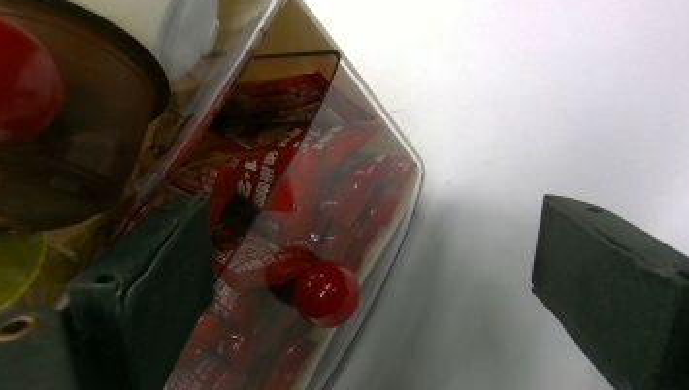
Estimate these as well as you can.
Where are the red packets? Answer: The red packets are inside the clear plastic container.
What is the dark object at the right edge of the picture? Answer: It is one of the gripper's jaws.
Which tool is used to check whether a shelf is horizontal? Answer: A spirit level.
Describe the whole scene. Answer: A clear plastic container filled with shiny red packets sits on a plain white surface, with a round red ball on its front. A brown, see-through rounded object and another red ball are at the left. Two dark gripper jaws reach in from the left and right sides.
Depth reading at pixel (513, 136) (cm)? No need to be exact. Answer: 17 centimetres.
What is the depth separation between pixel (132, 39) and pixel (637, 129), the farther of the two (cm)? No need to be exact. Answer: 6 centimetres.
From the camera, how far is pixel (237, 357) (cm)? No need to be exact. Answer: 12 centimetres.
is pixel (315, 249) behind the small red ball knob seen at (325, 293) depth-wise Answer: Yes.
